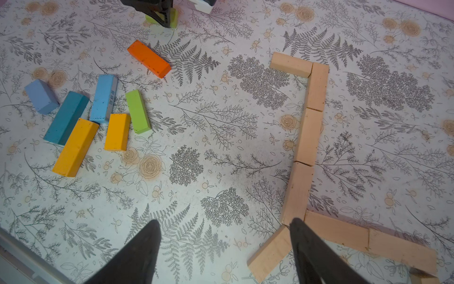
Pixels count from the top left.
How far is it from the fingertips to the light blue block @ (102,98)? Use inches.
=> 12.5in
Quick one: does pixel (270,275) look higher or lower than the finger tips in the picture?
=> lower
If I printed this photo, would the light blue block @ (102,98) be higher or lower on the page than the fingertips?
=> higher
